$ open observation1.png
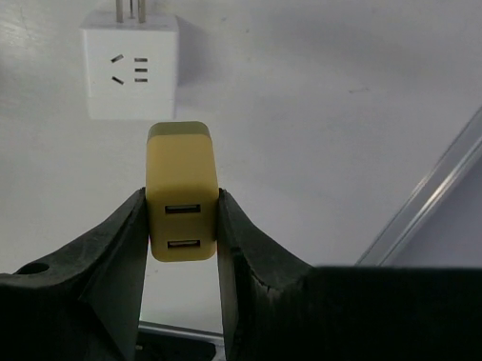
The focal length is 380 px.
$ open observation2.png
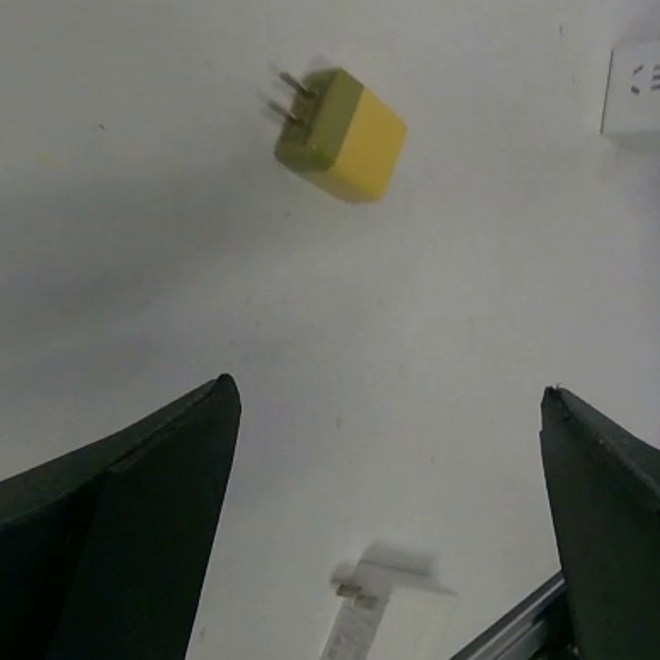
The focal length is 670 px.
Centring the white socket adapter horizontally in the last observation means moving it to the left.
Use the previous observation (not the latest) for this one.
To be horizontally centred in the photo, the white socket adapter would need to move right.
